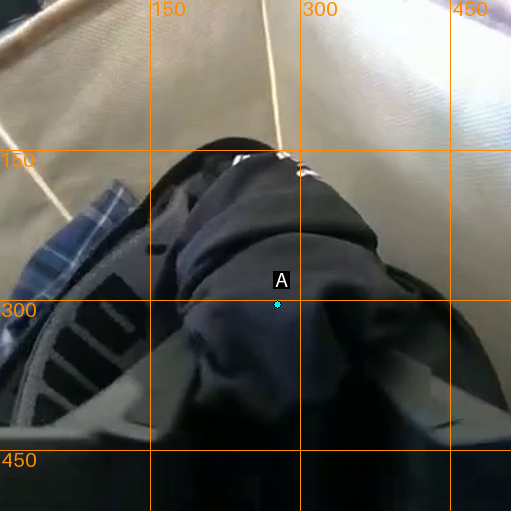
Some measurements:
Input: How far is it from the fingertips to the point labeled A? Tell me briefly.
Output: approx 0.035 meters
